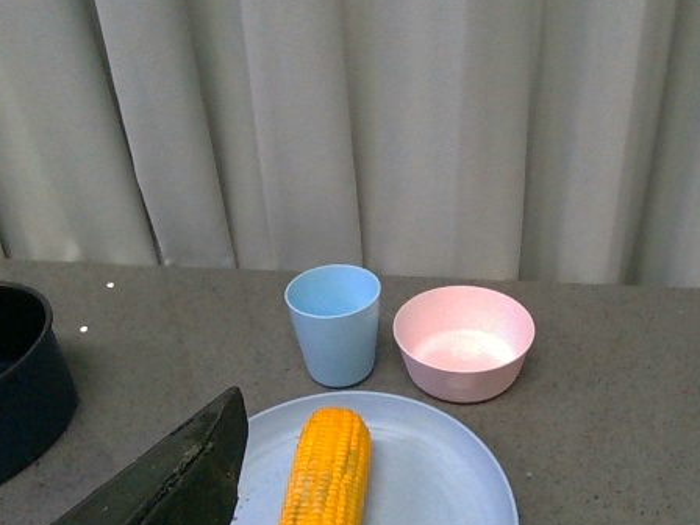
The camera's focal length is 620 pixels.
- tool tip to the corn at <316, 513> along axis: 17 cm.
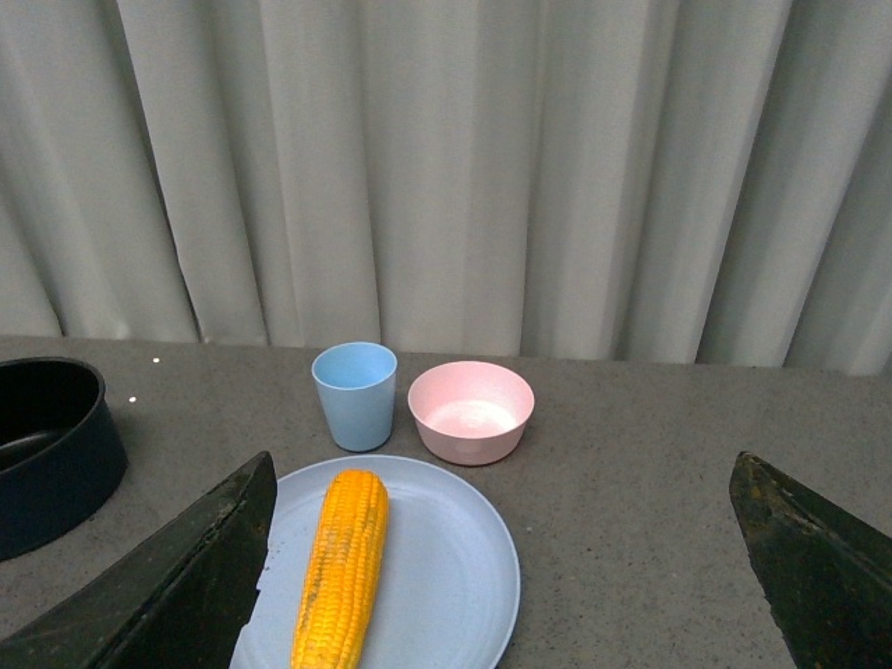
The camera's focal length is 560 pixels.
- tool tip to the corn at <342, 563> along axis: 17 cm.
